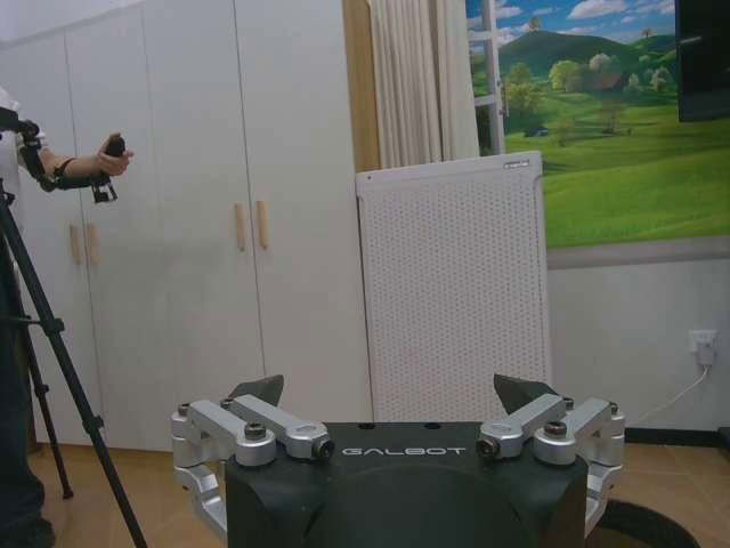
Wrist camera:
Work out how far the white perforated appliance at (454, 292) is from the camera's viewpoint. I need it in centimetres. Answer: 134.2 centimetres
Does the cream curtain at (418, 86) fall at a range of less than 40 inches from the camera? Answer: no
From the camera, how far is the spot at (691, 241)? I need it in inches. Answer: 63.1 inches
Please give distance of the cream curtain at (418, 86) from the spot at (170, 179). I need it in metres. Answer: 0.987 metres
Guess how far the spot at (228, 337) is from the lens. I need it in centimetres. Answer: 162.5 centimetres
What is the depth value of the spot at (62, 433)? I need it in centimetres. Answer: 191.6 centimetres
